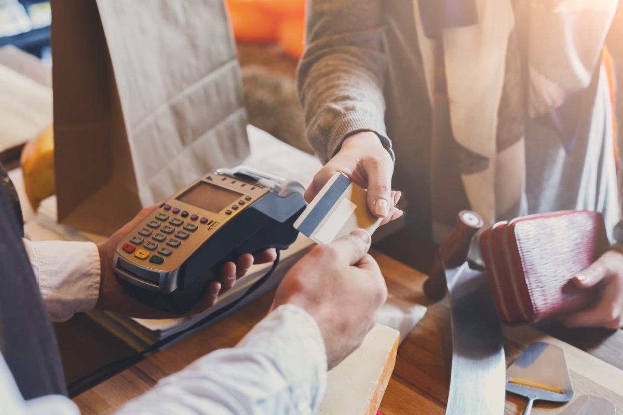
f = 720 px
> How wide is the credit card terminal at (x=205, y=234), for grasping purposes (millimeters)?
77mm
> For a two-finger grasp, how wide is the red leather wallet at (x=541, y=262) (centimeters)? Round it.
11cm
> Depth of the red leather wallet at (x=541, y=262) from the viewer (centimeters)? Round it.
68cm
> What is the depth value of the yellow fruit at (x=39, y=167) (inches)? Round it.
37in
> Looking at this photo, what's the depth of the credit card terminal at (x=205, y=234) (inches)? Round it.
25in
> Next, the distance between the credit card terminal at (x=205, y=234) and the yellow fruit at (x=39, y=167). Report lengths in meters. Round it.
0.40m
